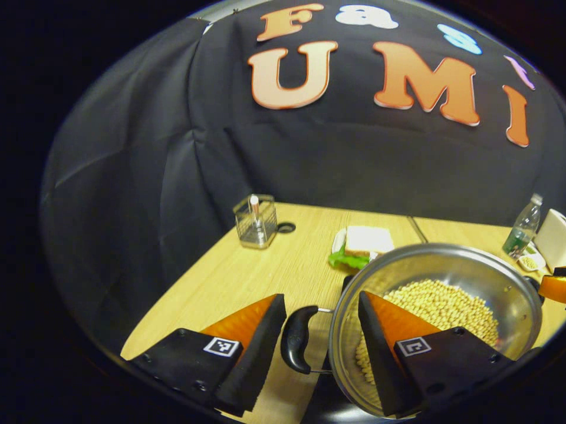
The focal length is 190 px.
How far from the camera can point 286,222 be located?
485 mm

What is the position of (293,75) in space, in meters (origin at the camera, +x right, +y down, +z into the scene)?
(0.005, -0.406, 0.365)

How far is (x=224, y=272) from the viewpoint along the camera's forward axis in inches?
13.00

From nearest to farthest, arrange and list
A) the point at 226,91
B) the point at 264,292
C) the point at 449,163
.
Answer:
the point at 264,292 → the point at 449,163 → the point at 226,91

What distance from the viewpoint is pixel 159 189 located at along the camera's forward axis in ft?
1.806

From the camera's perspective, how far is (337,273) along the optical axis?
1.015 feet

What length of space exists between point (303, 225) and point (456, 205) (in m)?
0.491

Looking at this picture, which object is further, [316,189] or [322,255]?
[316,189]

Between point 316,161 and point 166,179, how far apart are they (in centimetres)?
52.3

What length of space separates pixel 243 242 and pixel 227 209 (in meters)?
0.377

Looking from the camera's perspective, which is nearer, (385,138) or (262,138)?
(385,138)

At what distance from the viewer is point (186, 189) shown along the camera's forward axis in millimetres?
641

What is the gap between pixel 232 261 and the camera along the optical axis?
0.362 metres

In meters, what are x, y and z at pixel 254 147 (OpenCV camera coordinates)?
(-0.096, -0.228, 0.552)

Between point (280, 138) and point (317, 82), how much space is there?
0.213 metres

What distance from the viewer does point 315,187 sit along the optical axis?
0.552 metres

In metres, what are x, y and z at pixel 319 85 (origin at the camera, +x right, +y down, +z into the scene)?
(0.072, -0.367, 0.364)

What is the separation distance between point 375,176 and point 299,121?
0.274 metres

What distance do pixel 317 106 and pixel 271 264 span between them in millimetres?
442

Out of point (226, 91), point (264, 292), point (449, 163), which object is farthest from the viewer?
point (226, 91)

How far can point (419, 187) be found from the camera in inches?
16.62

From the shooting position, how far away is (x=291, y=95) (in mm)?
409
